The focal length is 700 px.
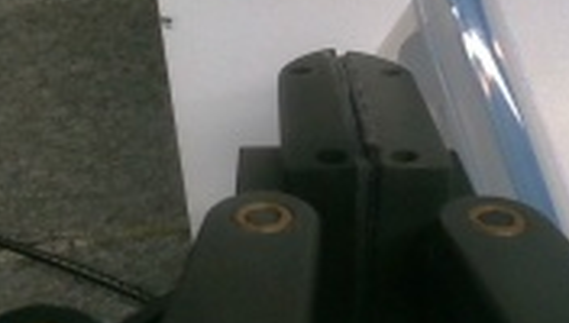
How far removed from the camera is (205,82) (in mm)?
151

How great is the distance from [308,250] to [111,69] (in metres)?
0.782

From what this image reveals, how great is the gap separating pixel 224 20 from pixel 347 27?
28 millimetres

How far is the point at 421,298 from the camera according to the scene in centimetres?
8.6

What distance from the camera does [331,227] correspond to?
8.8cm

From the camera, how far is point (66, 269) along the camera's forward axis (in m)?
0.783

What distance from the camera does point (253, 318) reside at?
0.065 metres

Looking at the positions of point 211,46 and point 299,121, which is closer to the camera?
point 299,121

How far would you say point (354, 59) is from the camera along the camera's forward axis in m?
0.126

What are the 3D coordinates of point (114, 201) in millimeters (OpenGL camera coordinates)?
(-190, -45, -794)

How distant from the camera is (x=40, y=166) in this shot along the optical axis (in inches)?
31.12

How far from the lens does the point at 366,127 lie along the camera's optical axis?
0.313 feet

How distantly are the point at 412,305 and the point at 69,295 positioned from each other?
74.2cm

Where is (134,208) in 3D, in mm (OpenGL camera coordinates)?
(-169, -52, -795)

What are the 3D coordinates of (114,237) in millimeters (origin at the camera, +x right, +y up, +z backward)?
(-188, -84, -787)

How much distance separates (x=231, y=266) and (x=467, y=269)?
2.4 centimetres

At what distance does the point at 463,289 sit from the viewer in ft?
0.236

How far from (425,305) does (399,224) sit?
1.0 cm

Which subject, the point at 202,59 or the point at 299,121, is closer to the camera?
the point at 299,121

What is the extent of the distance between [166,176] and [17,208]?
0.544 ft
